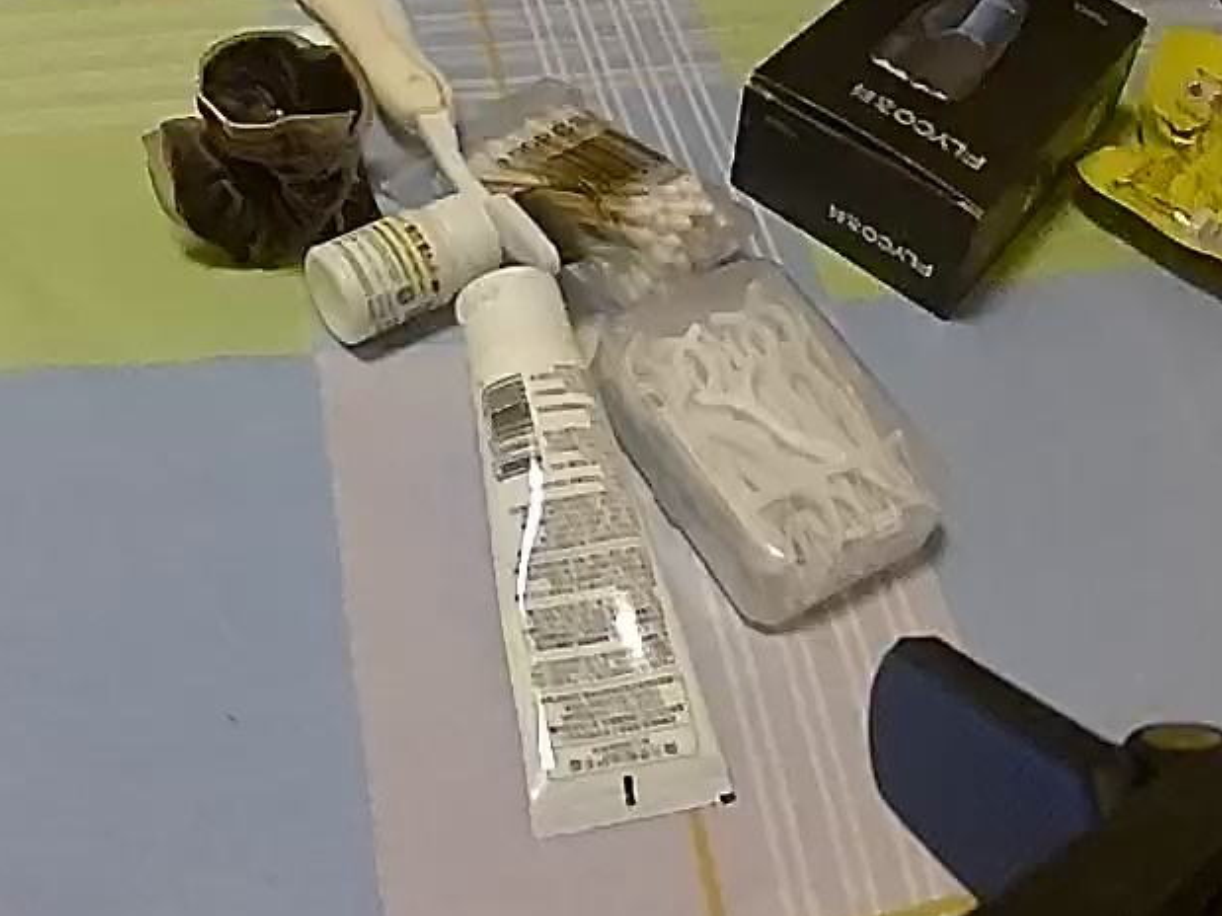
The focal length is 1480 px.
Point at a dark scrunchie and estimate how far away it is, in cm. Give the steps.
Pixel: (269, 149)
Opposite edges: (241, 34), (278, 268)
Span in the image = √((278 - 241)² + (268 - 34)²) = 237 px
Actual span ≈ 6.5 cm
Distance from the camera = focal length × actual span / span in the image = 1480 × 6.5 / 237 = 40.6 cm
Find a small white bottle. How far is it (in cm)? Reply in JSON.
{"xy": [397, 277], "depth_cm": 38.1}
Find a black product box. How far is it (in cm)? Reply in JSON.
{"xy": [940, 109], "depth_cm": 39.4}
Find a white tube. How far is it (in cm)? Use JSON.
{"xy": [575, 563], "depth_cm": 33.4}
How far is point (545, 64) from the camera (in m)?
0.475
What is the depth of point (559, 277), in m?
0.386
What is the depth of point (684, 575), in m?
0.346
